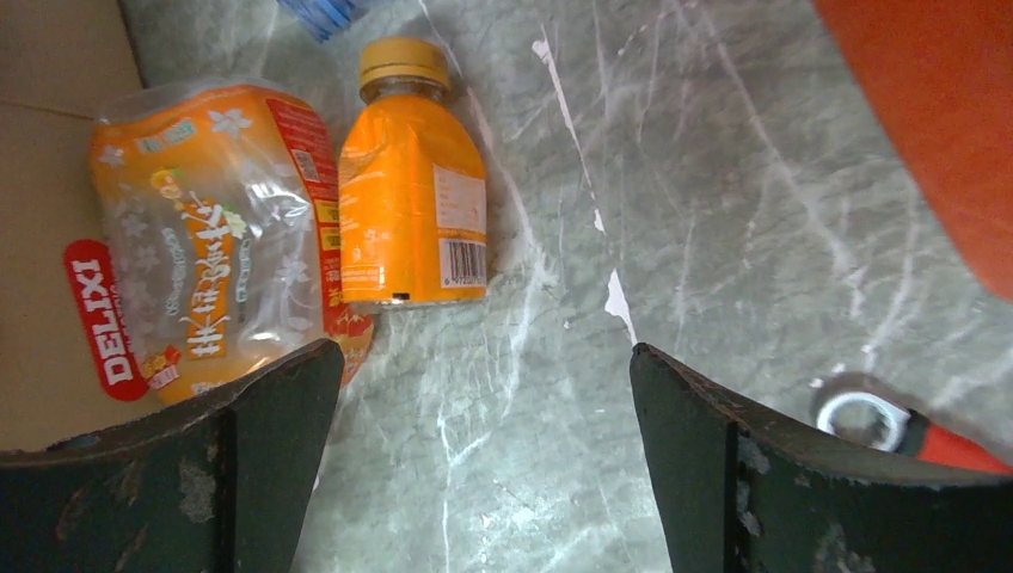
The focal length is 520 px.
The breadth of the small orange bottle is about 6 cm.
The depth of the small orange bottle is 20 cm.
